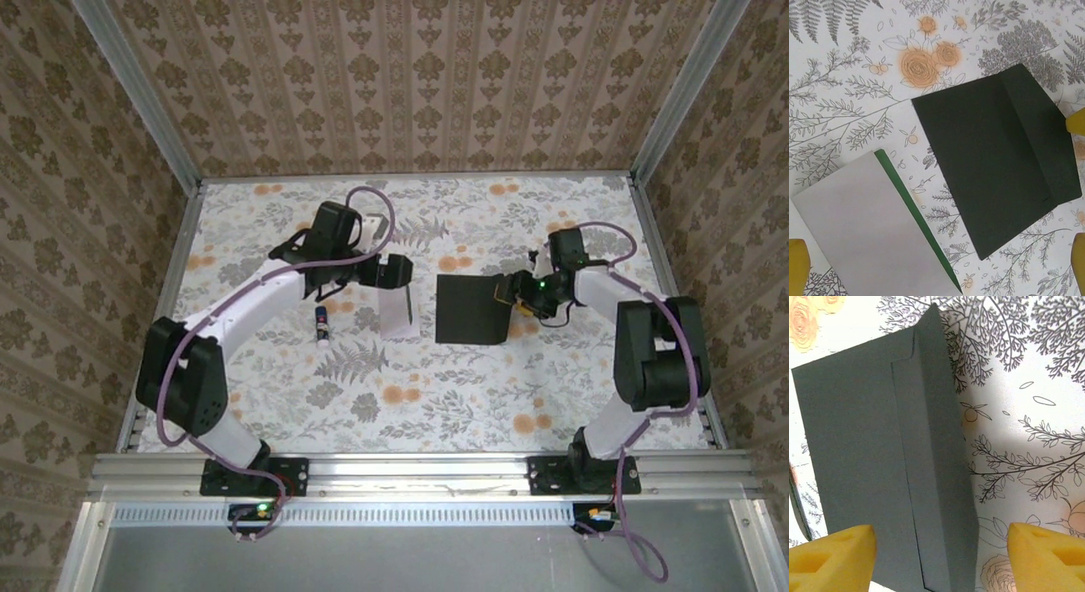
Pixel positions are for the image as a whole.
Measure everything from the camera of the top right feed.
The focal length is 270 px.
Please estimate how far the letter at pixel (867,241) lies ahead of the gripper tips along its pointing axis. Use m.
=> I'd say 0.084 meters.
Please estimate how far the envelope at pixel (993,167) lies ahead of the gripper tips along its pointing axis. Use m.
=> I'd say 0.189 meters.
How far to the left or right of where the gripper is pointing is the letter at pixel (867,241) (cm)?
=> 5.1 centimeters to the left to line up with the letter at pixel (867,241).
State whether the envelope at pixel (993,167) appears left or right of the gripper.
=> Looks like right.
